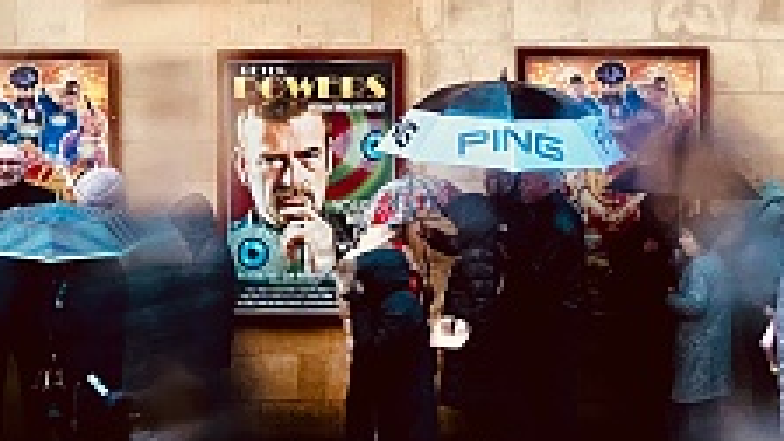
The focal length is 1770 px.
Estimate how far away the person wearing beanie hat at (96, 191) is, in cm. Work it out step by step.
Opposite edges: (74, 188), (124, 188)
Actual span: about 23.8 cm
Apparent span = 124 - 74 = 50 px
Distance = focal length * actual span / apparent span = 1770 * 23.8 / 50 = 842.5 cm
